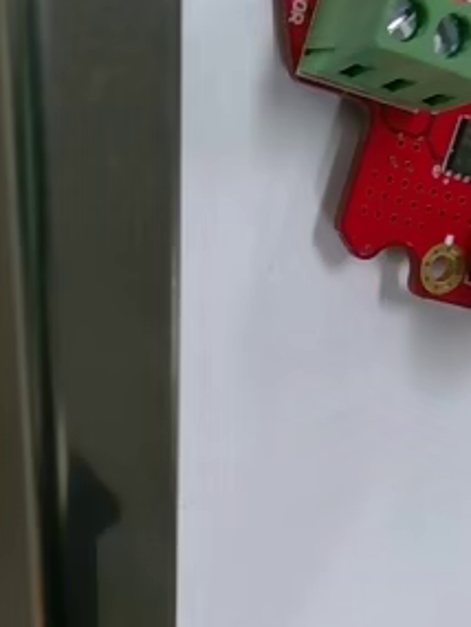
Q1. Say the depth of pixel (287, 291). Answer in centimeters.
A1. 11.9

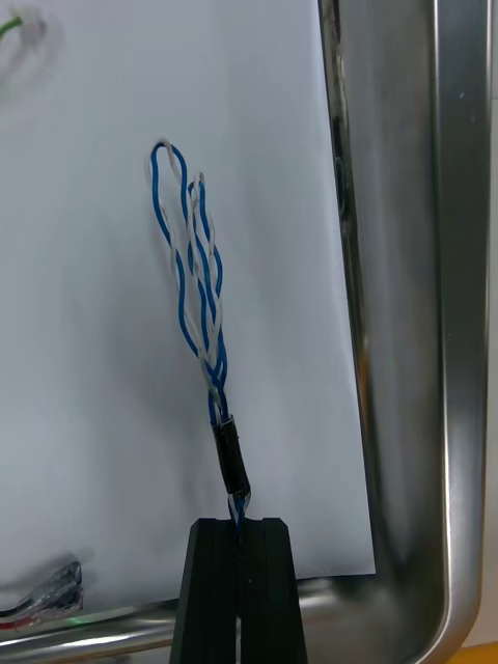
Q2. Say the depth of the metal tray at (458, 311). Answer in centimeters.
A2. 8.9

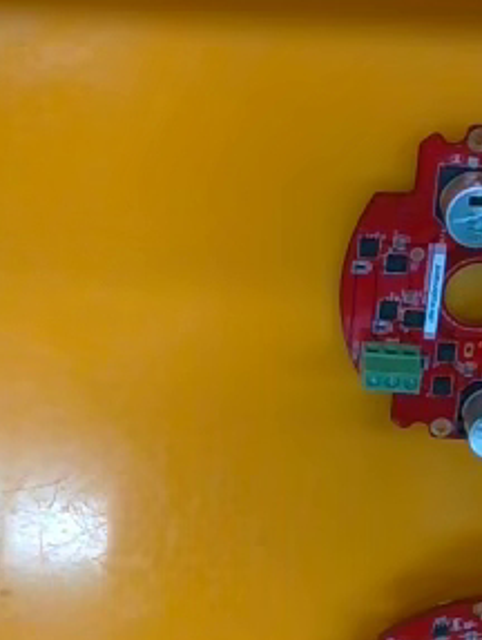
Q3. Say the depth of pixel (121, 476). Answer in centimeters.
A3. 26.7

